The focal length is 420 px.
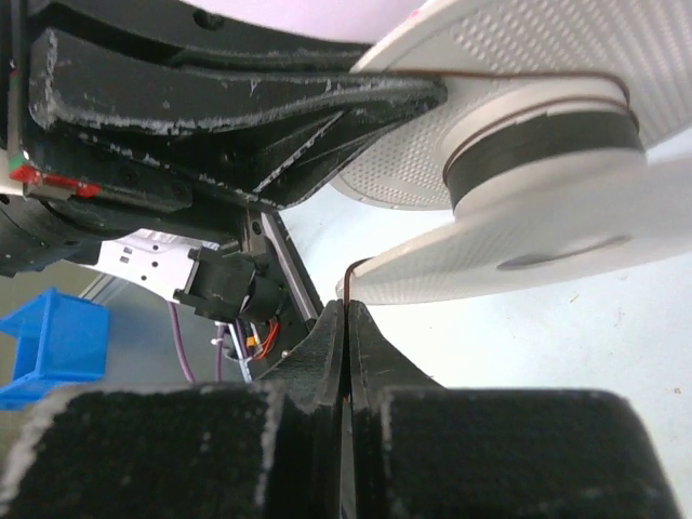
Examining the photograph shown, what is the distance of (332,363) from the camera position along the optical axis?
8.8 cm

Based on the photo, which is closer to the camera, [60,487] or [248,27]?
[60,487]

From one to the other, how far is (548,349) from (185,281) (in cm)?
37.7

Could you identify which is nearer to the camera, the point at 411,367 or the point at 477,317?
the point at 411,367

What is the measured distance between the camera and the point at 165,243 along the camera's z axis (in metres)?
0.454

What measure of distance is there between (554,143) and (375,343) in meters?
0.107

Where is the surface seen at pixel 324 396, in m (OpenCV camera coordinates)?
(-0.004, 0.023, 0.069)

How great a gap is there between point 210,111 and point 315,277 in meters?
0.454

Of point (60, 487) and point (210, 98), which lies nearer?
point (60, 487)

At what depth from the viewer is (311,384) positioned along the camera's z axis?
0.076m

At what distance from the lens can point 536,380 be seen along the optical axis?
39.1cm

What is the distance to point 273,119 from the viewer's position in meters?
0.137

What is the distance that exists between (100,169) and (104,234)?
2.79 inches

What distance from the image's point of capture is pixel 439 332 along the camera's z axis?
45.6cm

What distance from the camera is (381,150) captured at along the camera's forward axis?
0.629ft

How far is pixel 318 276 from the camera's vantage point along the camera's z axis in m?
0.571

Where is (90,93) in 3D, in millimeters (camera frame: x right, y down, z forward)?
(-66, -41, 107)

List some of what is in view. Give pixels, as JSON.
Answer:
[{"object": "strand", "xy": [347, 287]}]
